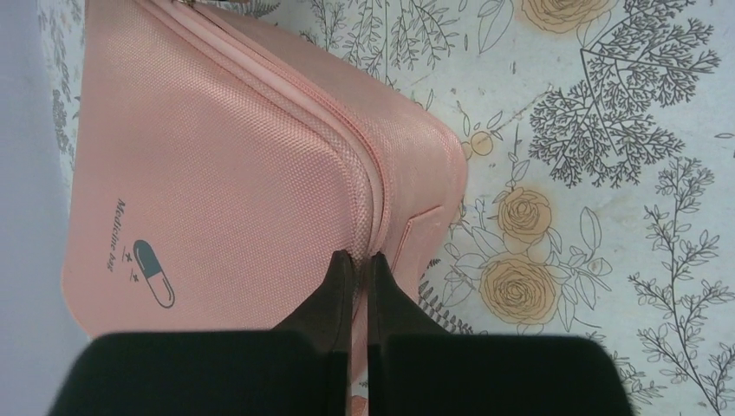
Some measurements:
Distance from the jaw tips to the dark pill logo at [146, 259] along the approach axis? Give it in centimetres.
around 2.8 centimetres
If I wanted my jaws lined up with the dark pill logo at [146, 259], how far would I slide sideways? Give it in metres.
left by 0.119 metres
